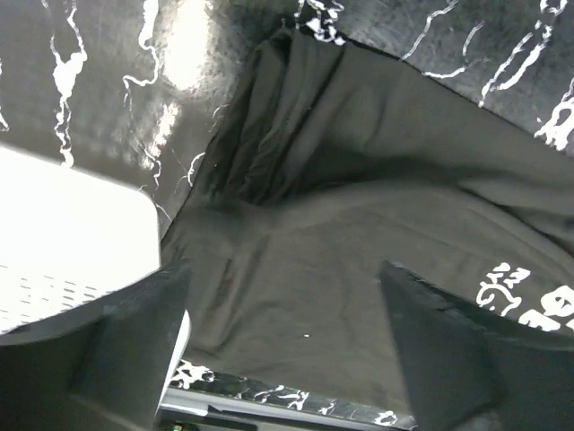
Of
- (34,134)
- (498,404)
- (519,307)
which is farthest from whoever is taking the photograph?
(519,307)

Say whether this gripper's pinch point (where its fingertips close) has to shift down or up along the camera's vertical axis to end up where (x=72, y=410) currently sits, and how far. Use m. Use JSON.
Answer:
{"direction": "down", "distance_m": 0.018}

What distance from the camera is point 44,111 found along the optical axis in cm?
20.3

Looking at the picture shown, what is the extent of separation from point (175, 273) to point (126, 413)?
0.05 m

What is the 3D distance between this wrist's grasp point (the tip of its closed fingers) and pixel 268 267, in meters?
0.13

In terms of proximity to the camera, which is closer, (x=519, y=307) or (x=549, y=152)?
(x=549, y=152)

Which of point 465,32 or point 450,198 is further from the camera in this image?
point 450,198

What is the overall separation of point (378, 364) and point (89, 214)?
30.9 cm

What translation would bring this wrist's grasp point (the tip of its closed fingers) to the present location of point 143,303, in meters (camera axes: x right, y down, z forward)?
(-0.039, 0.005, -0.051)

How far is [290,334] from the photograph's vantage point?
1.094ft

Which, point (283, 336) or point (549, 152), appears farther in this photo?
point (283, 336)

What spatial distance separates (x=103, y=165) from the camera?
22.4 centimetres

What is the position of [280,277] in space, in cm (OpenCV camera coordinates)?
(-0.7, 4.8, 28.8)

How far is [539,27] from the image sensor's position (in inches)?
7.32

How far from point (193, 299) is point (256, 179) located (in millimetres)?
136

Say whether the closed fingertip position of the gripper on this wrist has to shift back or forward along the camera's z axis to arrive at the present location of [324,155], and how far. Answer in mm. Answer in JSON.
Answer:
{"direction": "forward", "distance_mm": 70}

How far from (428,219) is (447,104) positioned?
86 millimetres

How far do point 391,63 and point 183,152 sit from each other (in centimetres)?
13.4

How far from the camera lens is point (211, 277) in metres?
0.28

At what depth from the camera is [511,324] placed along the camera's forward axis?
0.08m

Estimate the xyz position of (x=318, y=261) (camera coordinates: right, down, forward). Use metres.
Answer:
(0.024, 0.034, 0.280)

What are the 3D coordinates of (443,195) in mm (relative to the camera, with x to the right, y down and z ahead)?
(110, -17, 246)

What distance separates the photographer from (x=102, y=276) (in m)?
0.28

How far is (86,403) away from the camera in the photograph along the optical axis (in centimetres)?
7.1

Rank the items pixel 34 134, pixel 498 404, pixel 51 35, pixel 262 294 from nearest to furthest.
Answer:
pixel 498 404, pixel 51 35, pixel 34 134, pixel 262 294

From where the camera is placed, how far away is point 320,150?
0.709 ft
